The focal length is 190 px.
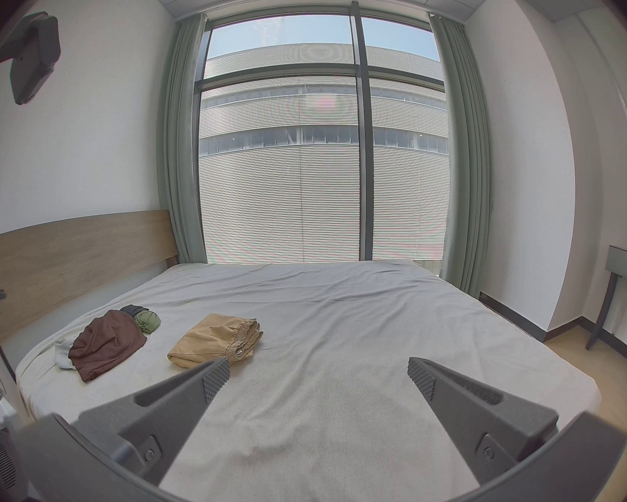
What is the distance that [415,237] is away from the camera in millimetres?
1484

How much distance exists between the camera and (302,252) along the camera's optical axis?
1611mm

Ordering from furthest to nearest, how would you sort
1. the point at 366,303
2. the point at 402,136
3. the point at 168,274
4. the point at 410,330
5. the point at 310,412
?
the point at 402,136
the point at 168,274
the point at 366,303
the point at 410,330
the point at 310,412

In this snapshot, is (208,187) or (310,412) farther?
(208,187)

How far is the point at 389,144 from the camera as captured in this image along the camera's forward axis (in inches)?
53.69

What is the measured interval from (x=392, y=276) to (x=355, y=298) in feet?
1.301

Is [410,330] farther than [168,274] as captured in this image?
No

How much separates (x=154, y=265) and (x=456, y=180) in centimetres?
243.3

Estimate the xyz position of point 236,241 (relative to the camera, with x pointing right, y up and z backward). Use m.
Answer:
(-0.652, 0.083, -1.580)

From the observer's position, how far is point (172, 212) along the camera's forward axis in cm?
138.2

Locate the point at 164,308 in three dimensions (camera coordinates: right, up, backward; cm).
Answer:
(-69.1, -25.4, -73.6)

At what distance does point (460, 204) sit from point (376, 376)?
4.979 ft

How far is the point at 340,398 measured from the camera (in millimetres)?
348

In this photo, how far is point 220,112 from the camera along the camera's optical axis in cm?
140.4

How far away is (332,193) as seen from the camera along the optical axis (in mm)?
1538

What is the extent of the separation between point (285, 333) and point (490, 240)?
1739 millimetres

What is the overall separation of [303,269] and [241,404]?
99.6cm

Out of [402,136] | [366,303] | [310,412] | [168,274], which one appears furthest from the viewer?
[402,136]

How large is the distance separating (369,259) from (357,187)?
0.594 metres

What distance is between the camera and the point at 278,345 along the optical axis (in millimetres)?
538

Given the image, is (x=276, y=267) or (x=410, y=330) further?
(x=276, y=267)

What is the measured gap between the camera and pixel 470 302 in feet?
2.345

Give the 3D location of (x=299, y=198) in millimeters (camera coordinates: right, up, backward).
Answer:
(-110, 426, -1537)
